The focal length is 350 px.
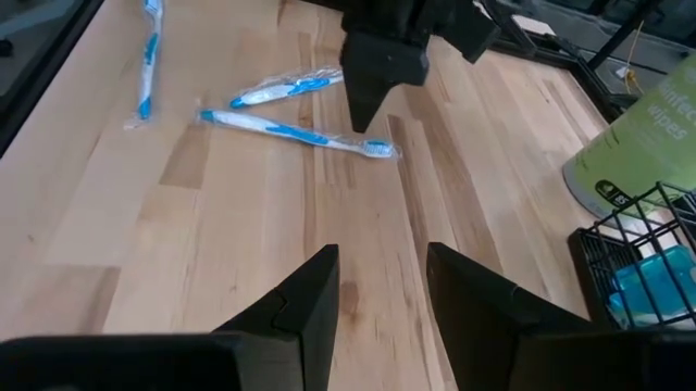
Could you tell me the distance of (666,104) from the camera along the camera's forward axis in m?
0.337

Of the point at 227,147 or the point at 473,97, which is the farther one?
the point at 473,97

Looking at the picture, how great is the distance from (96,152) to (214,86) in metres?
0.127

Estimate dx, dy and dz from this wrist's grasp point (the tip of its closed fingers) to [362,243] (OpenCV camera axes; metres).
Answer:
(-0.004, 0.022, 0.188)

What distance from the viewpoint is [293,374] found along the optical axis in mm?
53

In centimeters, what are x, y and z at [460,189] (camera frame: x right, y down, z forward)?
(11.2, -0.7, 37.4)

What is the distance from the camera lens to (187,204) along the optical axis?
10.62 inches

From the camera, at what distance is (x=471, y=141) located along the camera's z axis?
430 mm

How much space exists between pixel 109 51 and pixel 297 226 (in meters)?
0.258

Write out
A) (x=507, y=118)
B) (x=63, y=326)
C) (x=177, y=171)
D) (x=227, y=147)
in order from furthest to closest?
(x=507, y=118) → (x=227, y=147) → (x=177, y=171) → (x=63, y=326)

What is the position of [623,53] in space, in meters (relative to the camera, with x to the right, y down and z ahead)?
(2.607, -1.389, 3.386)

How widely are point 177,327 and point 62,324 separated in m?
0.062

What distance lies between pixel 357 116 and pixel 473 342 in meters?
0.259

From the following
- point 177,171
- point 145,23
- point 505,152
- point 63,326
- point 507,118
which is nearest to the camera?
point 63,326

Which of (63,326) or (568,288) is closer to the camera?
(63,326)

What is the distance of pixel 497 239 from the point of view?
1.141 feet

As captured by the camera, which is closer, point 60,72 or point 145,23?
point 60,72

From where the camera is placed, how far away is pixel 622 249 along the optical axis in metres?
0.349

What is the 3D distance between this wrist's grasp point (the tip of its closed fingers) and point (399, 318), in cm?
17.7

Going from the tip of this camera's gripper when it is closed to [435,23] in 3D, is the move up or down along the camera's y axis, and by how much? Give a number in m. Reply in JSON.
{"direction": "up", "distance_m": 0.150}

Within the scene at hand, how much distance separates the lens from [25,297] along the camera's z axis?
20.4 centimetres

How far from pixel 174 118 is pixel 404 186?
0.222 meters

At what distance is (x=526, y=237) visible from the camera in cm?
36.3

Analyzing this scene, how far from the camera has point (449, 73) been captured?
51.3cm

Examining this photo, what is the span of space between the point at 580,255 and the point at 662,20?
4788 mm

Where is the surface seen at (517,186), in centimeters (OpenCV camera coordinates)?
(18.7, -1.2, 40.7)

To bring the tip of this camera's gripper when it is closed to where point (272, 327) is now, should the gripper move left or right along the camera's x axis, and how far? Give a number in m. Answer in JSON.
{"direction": "left", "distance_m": 0.024}
